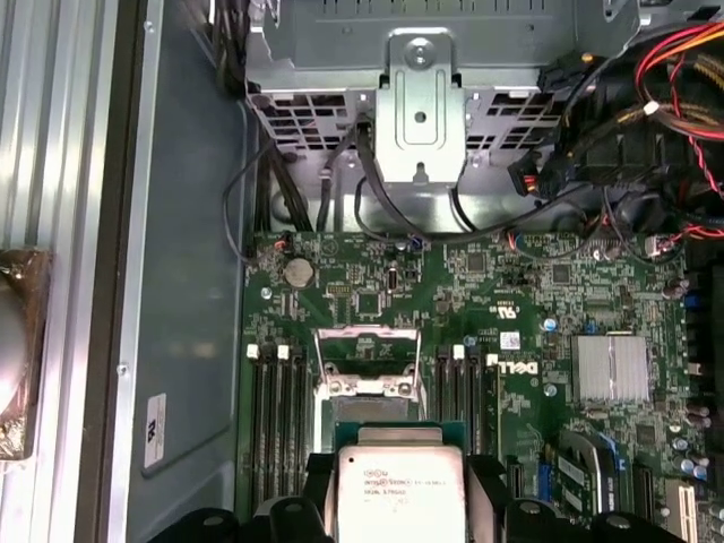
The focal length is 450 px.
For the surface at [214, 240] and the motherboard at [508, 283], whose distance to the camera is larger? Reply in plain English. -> Measured from the camera, the farther of the surface at [214, 240] and the motherboard at [508, 283] is the motherboard at [508, 283].
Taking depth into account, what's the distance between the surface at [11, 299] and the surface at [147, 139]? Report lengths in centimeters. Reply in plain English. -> The 3D distance between the surface at [11, 299] and the surface at [147, 139] comes to 25.1 cm.
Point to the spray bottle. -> I can't find the spray bottle in this picture.
